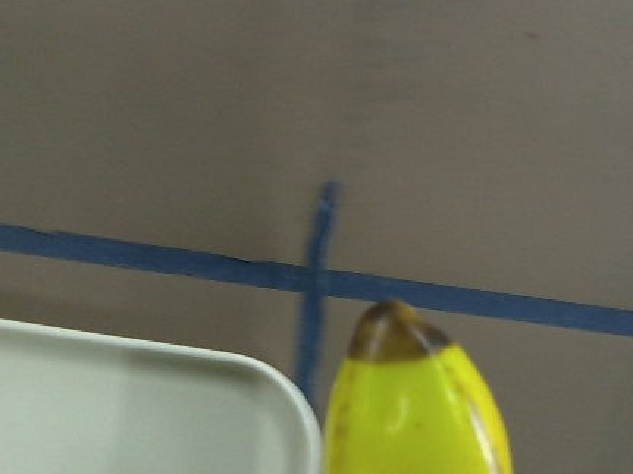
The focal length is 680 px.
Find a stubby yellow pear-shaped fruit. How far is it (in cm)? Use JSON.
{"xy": [419, 457], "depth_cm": 13.1}
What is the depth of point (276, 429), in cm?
24.9
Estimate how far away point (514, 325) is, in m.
0.265
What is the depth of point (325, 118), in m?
0.268
